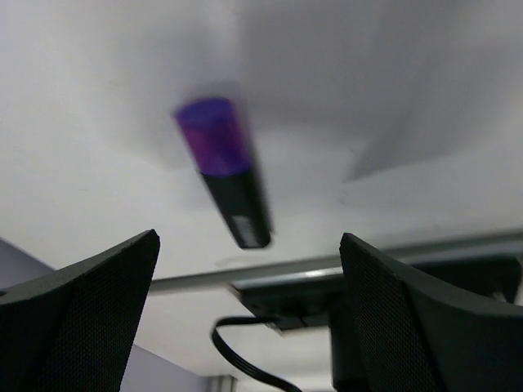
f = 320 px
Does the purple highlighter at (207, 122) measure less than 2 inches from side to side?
yep
